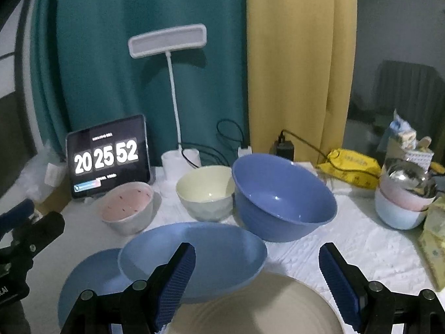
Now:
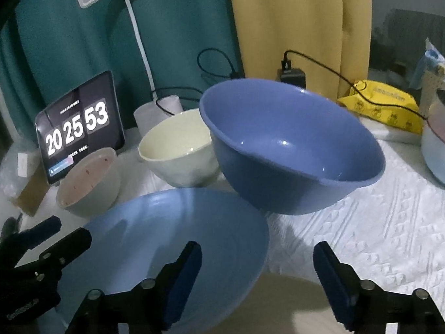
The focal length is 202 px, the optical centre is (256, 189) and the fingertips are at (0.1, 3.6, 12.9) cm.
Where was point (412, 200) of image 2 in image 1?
[362, 236]
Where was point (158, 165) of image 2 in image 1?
[191, 205]
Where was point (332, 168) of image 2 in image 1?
[305, 215]
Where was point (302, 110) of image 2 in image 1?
[290, 176]
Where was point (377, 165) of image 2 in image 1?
[331, 213]
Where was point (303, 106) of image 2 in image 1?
[290, 173]
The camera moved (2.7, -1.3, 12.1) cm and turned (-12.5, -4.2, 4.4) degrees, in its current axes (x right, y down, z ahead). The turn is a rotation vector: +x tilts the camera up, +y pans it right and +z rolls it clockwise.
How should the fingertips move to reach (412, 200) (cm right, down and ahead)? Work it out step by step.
In image 1: (362, 236)
Lens distortion: too large to triangulate
Depth by eye ≈ 18.7 cm
Right of the camera ≈ 18.5 cm
Down from the camera ≈ 1.2 cm
Offset = (right, down, depth) - fingertips = (18.5, 1.2, 18.7) - (0.1, 3.6, 12.9) = (18.4, -2.4, 5.8) cm
Is that point where the fingertips would close? no
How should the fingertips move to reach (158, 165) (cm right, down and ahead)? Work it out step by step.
In image 1: (191, 205)
Lens distortion: too large to triangulate
Depth by eye ≈ 19.1 cm
Right of the camera ≈ -10.2 cm
Down from the camera ≈ -2.5 cm
Offset = (right, down, depth) - fingertips = (-10.2, -2.5, 19.1) - (0.1, 3.6, 12.9) = (-10.3, -6.1, 6.2) cm
Is that point where the fingertips would close? no
